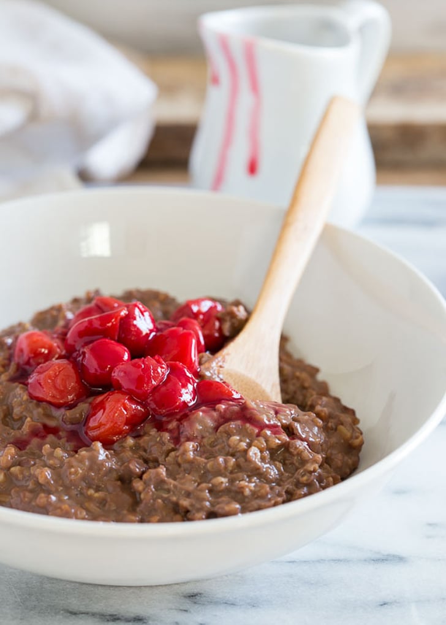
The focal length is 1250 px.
camera-to-wooden spoon distance ... 18.2 inches.
object width the red cherry at 113,417 ... 0.8 inches.
viewer distance to the red cherry at 113,417 ... 15.3 inches.
line length the red cherry at 113,417 to the wooden spoon at 289,259 ... 4.3 inches.
